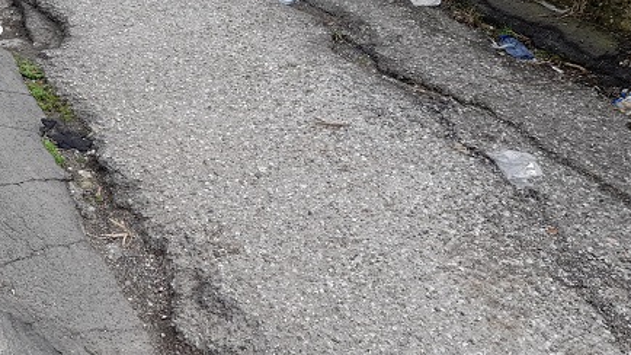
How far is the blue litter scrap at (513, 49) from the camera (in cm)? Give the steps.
Endpoints: (498, 38), (533, 59)
Actual size ≈ 20.7 cm
Size in pixels = sqrt((533 - 498)^2 + (59 - 38)^2) = 41 px
Focal length ≈ 890 px
Depth = focal length * actual size / size in pixels = 890 * 20.7 / 41 = 449.3 cm
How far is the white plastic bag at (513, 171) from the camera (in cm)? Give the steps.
Endpoints: (501, 149), (530, 186)
Actual size ≈ 18.6 cm
Size in pixels = sqrt((530 - 501)^2 + (186 - 149)^2) = 47 px
Depth = focal length * actual size / size in pixels = 890 * 18.6 / 47 = 352.2 cm
